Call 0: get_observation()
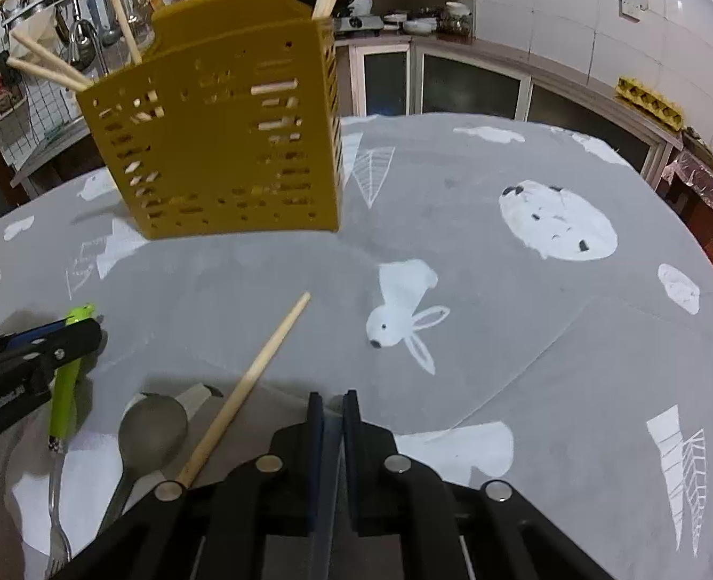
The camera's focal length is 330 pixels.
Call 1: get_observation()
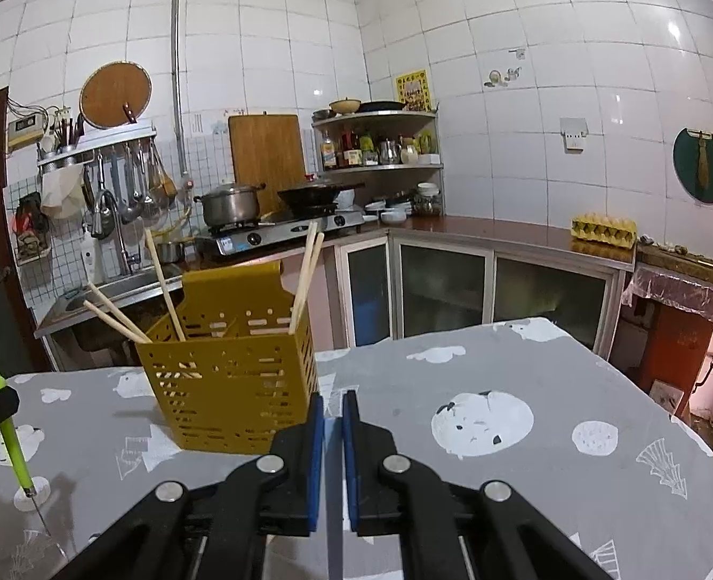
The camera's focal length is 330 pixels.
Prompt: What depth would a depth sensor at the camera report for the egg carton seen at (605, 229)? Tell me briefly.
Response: The egg carton seen at (605, 229) sits about 104.2 centimeters away.

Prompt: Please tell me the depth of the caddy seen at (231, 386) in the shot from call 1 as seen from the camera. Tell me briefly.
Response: Estimated at 25.5 centimeters.

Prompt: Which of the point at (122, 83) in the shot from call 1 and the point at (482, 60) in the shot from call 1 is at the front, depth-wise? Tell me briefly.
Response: It's the point at (122, 83) in the shot from call 1.

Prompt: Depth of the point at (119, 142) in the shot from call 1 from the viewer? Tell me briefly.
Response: Maybe 107.9 centimeters.

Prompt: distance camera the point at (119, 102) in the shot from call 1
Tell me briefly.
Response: It's roughly 107.0 centimeters from the lens.

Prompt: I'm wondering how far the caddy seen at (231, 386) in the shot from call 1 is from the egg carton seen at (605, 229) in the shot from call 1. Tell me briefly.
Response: Roughly 141.3 centimeters.

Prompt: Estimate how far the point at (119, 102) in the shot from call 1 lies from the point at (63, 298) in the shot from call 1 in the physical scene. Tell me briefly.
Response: Around 95.0 centimeters.

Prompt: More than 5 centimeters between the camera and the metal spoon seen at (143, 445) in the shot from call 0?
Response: Yes

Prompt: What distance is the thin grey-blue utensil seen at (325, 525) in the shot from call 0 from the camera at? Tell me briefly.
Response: It's roughly 9.6 centimeters from the lens.

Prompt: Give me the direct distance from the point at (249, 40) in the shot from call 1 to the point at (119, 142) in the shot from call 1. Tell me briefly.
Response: ~97.2 centimeters

